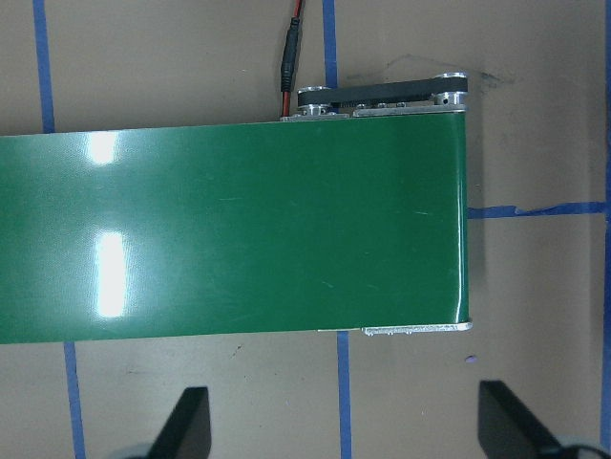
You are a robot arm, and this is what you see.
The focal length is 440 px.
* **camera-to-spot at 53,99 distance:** 371 millimeters
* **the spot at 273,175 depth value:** 310 millimeters
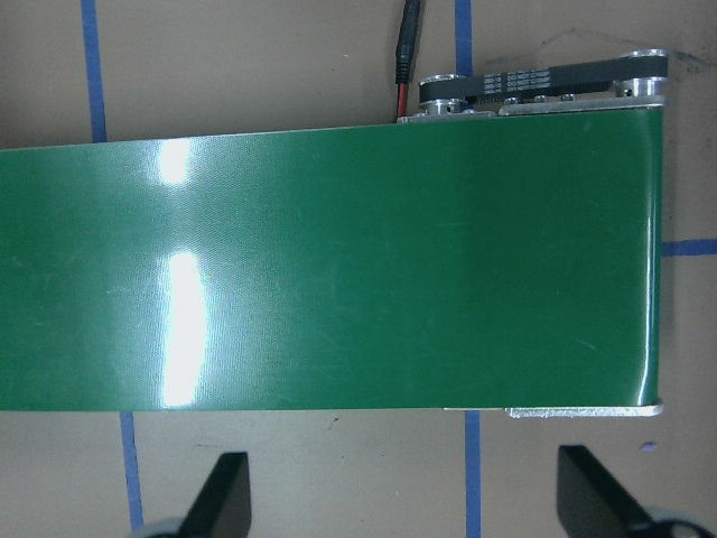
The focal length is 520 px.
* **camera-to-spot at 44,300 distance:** 291 millimeters
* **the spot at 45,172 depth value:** 283 millimeters
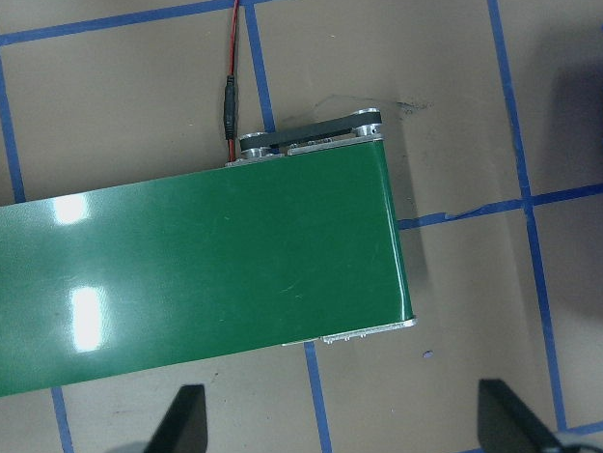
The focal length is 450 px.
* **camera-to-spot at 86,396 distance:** 426 millimeters
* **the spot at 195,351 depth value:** 358 millimeters
